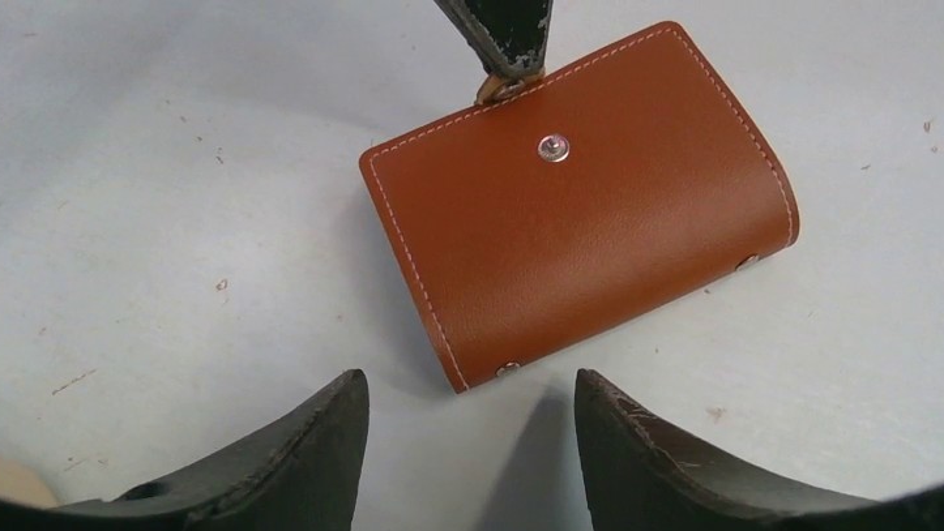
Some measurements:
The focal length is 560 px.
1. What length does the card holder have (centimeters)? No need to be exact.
10
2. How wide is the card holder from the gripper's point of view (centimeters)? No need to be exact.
7
